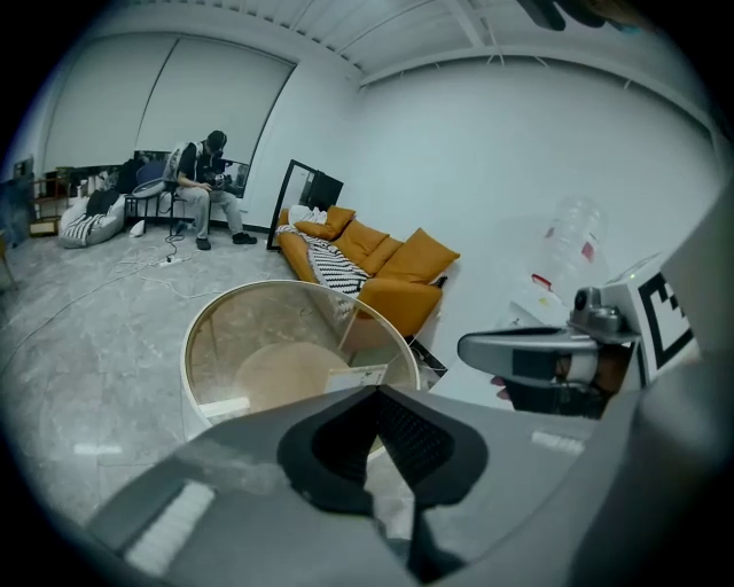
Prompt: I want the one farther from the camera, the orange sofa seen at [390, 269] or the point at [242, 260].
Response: It would be the point at [242, 260].

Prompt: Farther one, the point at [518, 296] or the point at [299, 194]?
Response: My answer is the point at [299, 194].

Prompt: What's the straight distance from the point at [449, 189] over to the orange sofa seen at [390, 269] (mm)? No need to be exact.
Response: About 690 mm.

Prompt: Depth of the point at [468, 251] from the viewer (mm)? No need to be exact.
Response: Maybe 951 mm.

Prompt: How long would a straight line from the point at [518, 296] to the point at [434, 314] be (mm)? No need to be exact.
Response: 602 mm or so.

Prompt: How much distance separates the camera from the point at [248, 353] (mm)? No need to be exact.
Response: The camera is 504 mm from the point at [248, 353].

